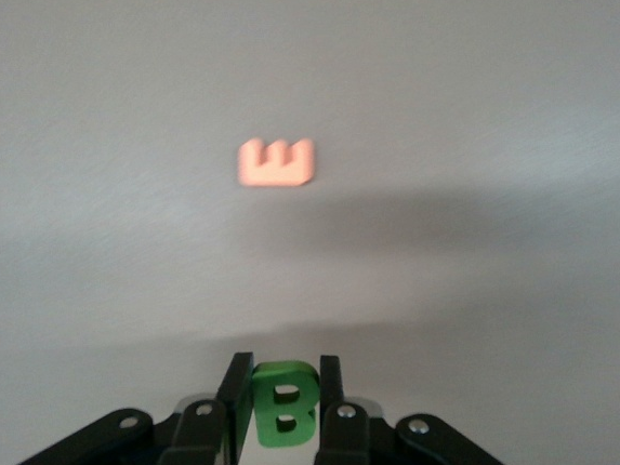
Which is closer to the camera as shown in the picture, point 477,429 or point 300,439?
point 300,439

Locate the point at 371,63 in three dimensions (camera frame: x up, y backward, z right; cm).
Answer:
(8.2, -20.3, 3.0)

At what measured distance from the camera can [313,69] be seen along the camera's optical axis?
0.20m

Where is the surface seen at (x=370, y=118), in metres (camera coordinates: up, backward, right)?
(0.056, -0.204, 0.030)

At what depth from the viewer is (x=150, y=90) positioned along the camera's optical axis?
204 millimetres

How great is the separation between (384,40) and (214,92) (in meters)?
0.09

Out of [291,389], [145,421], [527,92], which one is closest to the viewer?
[145,421]

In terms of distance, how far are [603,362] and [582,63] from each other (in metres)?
0.15

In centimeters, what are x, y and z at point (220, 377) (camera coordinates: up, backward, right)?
(-7.4, -21.2, -4.5)

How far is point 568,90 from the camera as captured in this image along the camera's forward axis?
203 mm

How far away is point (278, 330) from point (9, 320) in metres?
0.14

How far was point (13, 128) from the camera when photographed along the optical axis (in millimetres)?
205

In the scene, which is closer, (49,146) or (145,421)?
(145,421)

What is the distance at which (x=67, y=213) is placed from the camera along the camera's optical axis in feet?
0.68

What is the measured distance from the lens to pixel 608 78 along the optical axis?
202mm

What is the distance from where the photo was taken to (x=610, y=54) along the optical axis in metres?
0.20

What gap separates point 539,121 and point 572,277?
79mm

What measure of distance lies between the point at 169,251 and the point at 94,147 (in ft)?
0.21

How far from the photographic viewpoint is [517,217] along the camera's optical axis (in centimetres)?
20.6

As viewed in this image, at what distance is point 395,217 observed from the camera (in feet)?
0.68

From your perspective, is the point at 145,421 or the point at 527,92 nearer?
the point at 145,421

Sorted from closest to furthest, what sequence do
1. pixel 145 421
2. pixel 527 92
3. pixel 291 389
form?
pixel 145 421
pixel 291 389
pixel 527 92

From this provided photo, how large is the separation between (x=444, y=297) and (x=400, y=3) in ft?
0.48
